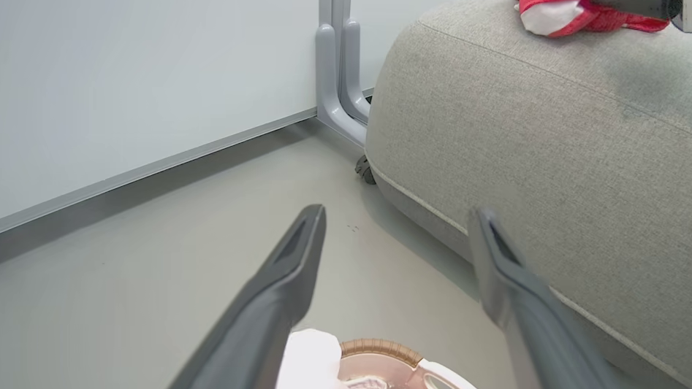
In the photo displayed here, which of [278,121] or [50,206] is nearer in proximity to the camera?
[50,206]

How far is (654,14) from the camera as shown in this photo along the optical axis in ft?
0.900

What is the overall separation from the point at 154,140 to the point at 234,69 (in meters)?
0.173

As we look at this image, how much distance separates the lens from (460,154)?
425 mm

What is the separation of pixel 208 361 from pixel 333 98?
2.431 feet

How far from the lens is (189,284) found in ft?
1.724

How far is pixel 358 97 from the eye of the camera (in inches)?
32.16

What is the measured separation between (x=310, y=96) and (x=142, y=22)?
12.86 inches

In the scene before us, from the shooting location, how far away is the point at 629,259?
0.313 m

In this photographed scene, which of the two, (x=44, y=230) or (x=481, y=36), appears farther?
(x=44, y=230)

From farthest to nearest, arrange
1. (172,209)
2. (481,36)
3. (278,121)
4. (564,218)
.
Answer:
(278,121), (172,209), (481,36), (564,218)

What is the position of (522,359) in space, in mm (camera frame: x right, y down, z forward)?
(40, 38, 74)

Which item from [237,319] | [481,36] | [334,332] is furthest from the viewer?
[334,332]

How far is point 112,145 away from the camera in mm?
563

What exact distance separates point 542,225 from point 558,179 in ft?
0.188

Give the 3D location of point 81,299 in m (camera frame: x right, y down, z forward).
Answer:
(-0.359, 0.143, 0.499)

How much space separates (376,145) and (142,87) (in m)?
0.349

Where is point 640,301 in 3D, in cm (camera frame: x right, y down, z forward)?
(30.1, 10.9, 31.6)

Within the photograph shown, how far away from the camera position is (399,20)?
822 mm

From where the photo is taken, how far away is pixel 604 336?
14.29 inches

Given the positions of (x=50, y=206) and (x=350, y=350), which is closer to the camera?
(x=350, y=350)

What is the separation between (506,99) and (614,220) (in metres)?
0.167

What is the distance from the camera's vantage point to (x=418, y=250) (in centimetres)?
59.8
